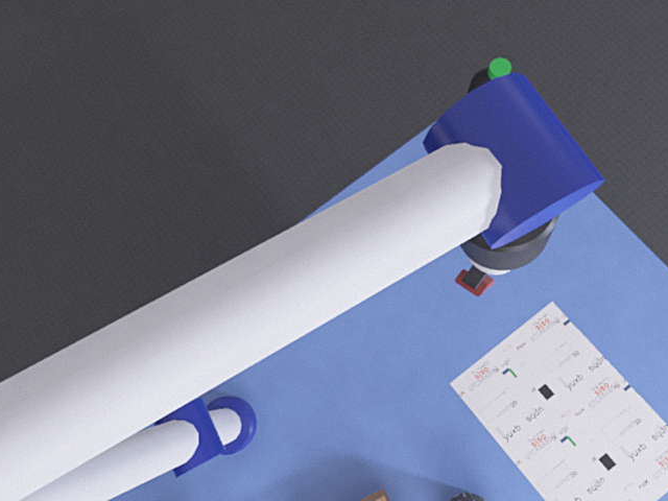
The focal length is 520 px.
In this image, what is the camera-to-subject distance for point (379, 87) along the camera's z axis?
1.66m

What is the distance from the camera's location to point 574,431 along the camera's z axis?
0.80m

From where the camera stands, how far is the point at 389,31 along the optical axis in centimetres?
169.9

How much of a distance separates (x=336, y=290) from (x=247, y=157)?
144.2 cm

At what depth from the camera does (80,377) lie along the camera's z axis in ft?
0.72

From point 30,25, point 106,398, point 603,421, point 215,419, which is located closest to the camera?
point 106,398

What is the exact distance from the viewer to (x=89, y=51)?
177.0 cm

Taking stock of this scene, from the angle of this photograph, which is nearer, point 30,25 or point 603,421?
point 603,421

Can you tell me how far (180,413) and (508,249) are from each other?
0.45m

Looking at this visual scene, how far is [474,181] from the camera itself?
0.27 metres

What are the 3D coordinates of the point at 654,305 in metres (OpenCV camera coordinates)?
(0.498, 0.085, 0.839)

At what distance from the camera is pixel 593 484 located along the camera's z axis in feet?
2.57

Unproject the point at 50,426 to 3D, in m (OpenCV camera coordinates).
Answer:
(-0.120, 0.075, 0.214)

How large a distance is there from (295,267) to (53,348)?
1.55 metres

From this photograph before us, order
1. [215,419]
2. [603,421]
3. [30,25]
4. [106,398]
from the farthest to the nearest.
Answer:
[30,25] → [603,421] → [215,419] → [106,398]

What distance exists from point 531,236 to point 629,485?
624 millimetres

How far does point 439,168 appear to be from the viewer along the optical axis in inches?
10.66

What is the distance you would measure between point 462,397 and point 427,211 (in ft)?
2.08

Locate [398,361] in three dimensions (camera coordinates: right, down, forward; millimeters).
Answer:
(103, 179, 844)

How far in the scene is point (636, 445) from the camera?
0.79 meters

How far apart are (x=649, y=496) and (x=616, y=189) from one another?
0.98 meters
